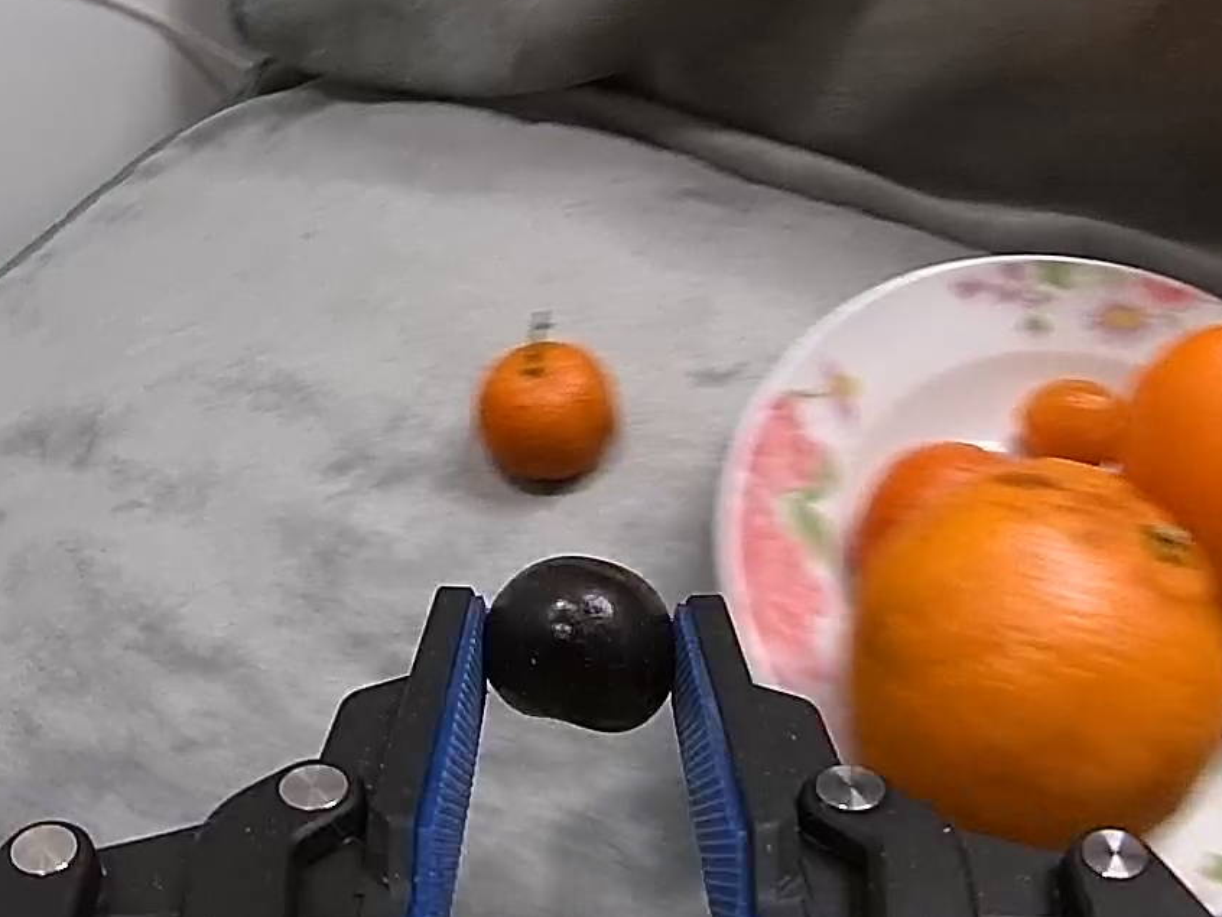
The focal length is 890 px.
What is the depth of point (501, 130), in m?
0.371
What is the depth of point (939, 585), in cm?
11.9
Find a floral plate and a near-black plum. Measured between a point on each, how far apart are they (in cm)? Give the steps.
Floral plate: at (792, 433), depth ~ 19.9 cm
Near-black plum: at (581, 663), depth ~ 12.0 cm
Gap in the image plane ~ 5.7 cm
Depth gap = 19.9 - 12.0 = 7.9 cm
Straight-line distance = sqrt(gap in the image plane**2 + depth gap**2) = sqrt(5.7**2 + 7.9**2) = 9.7 cm
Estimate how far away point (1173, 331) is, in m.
0.203
